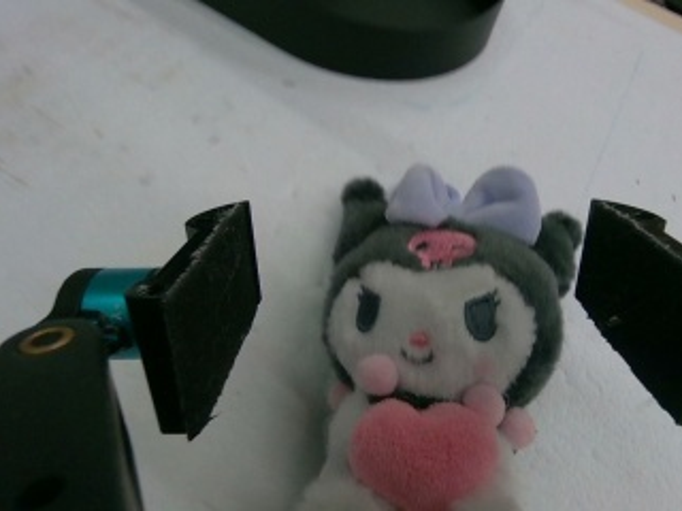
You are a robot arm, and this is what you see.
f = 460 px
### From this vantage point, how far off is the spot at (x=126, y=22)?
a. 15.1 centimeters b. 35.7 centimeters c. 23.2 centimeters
c

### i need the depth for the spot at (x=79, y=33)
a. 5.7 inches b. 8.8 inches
b

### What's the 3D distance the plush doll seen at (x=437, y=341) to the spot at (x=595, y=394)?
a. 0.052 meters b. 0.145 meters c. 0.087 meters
c

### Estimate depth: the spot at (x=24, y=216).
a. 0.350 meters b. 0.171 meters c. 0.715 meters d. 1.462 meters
b

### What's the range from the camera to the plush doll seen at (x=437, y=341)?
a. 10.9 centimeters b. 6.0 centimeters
a

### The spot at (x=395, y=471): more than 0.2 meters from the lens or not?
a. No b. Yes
a

